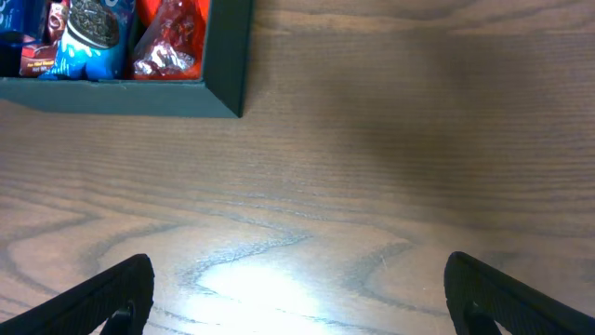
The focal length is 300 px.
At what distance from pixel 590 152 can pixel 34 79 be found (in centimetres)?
41.2

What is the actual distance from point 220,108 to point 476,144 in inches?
8.21

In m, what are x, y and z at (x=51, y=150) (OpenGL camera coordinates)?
(-0.237, 0.015, -0.291)

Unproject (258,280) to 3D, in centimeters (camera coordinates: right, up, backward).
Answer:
(-2.9, -9.4, -24.8)

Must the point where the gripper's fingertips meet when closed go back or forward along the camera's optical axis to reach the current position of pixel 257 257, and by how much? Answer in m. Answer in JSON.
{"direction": "forward", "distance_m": 0.157}

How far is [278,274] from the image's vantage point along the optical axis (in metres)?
0.247

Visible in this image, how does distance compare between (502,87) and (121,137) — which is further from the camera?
(121,137)

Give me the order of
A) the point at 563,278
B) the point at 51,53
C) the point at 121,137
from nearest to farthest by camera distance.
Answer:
the point at 563,278
the point at 51,53
the point at 121,137

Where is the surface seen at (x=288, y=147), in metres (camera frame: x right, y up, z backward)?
(-0.005, 0.016, -0.262)

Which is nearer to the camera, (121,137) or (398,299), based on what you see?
(398,299)

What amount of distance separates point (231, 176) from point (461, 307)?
0.688 feet

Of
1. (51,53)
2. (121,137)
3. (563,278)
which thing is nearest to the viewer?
(563,278)

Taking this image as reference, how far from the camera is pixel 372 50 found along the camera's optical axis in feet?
0.874

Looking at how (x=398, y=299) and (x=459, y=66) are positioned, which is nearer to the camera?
(x=398, y=299)

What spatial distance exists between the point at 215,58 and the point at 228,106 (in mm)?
40

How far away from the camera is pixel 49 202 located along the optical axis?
0.283m

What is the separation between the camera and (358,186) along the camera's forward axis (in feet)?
0.820

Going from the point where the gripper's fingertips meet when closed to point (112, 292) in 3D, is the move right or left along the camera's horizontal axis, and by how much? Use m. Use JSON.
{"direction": "left", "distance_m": 0.047}

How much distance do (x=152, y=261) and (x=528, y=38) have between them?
0.373 metres

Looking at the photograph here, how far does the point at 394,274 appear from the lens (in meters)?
0.236

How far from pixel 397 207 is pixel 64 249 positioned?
0.980ft

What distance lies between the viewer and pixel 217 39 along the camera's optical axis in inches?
8.30

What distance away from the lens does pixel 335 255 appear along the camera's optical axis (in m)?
0.244

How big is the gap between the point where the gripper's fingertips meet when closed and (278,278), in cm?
16.3

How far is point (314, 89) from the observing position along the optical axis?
0.878 ft

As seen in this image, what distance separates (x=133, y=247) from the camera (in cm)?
26.6

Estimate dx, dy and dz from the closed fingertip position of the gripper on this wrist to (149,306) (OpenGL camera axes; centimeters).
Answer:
(-4.6, -1.0, -0.1)
